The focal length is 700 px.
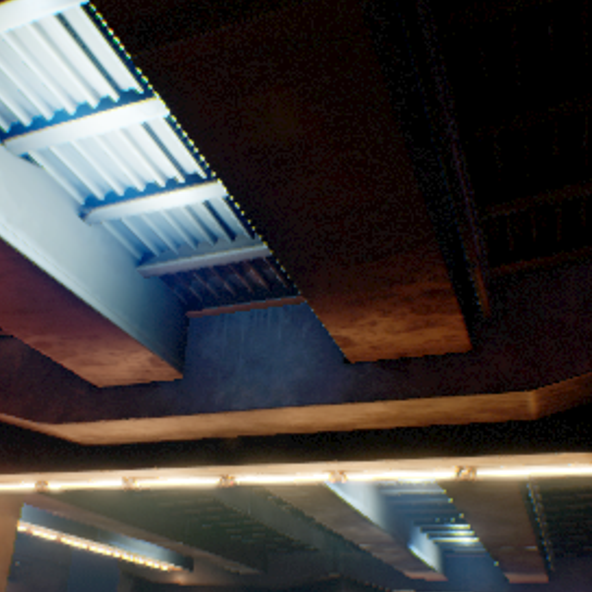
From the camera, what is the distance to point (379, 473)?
13493mm

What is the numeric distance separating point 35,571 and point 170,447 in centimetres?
4631

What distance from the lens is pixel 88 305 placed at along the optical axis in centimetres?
1094

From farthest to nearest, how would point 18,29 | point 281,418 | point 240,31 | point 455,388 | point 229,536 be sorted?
point 229,536, point 281,418, point 455,388, point 18,29, point 240,31

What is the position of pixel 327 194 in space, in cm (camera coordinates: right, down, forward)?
(32, -111, 823)

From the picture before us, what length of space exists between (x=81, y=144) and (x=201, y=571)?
40.5 metres

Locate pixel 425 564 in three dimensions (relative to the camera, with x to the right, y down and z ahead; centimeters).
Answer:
(663, 1411, 3554)

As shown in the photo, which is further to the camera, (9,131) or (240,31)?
(9,131)

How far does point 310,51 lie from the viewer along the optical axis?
644 cm

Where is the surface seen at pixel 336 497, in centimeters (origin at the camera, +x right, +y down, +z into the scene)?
(125, 668, 2240)

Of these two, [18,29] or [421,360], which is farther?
[421,360]

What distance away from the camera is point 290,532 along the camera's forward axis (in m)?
38.6

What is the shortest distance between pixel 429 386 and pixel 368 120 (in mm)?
5683

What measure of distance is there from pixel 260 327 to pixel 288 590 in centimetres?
3551

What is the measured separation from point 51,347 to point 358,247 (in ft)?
21.1

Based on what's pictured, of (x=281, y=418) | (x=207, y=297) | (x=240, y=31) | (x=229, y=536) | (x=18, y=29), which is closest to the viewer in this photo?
(x=240, y=31)

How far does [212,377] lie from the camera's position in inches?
518

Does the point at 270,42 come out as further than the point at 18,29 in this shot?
No

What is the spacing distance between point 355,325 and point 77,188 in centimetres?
489

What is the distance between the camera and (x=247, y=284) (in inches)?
519

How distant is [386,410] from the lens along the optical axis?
1218cm

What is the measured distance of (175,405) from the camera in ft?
43.1

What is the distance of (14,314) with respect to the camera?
11323mm
